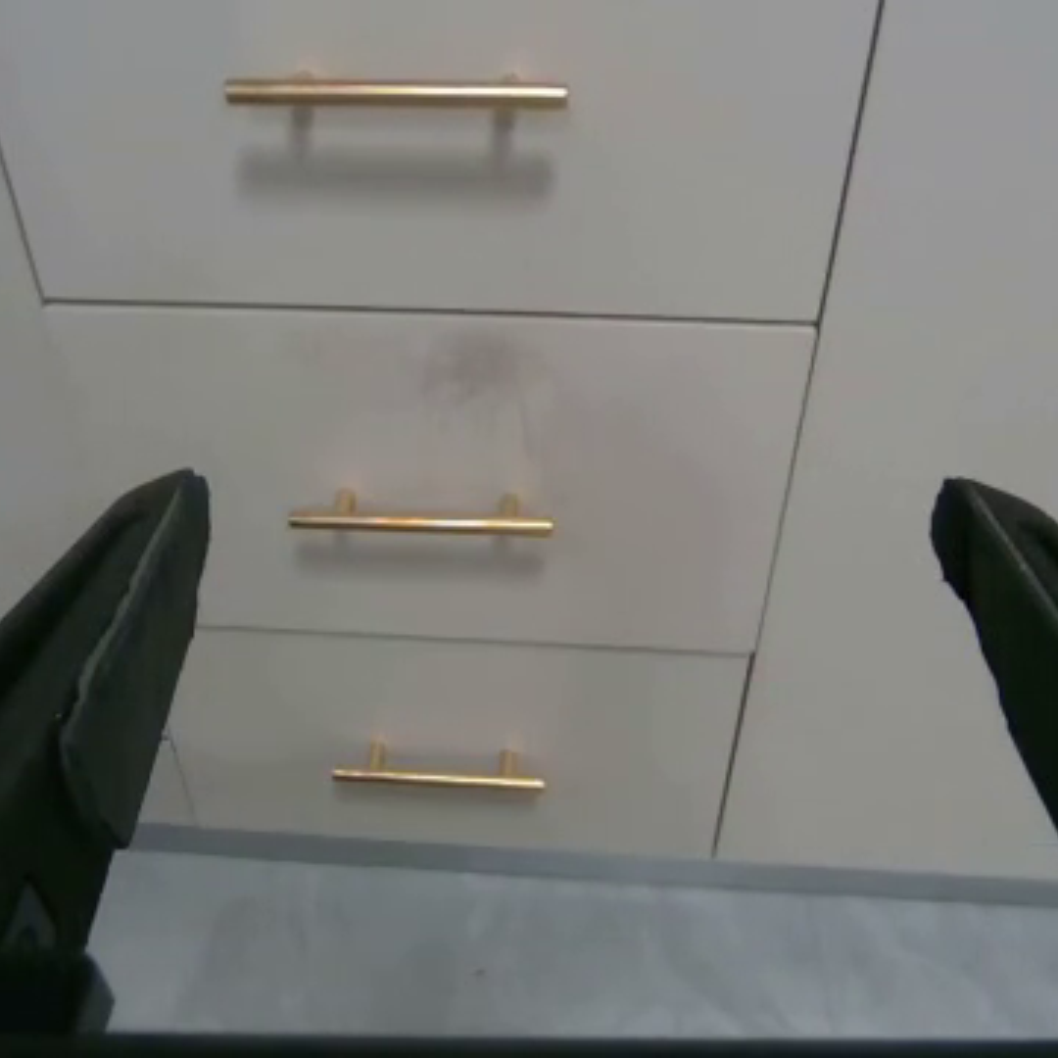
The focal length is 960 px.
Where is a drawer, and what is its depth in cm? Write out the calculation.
Position in the image: (639, 204)
Opposite edges: (7, 160), (844, 160)
Size in the image = 844 − 7 = 837 px
True size ≈ 39.0 cm
Distance from the camera = focal length × true size ÷ size in the image = 960 × 39.0 ÷ 837 = 44.7 cm
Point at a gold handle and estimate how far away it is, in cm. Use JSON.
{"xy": [377, 774], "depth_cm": 71.5}
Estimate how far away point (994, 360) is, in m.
0.481
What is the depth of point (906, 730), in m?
0.661
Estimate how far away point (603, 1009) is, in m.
0.706
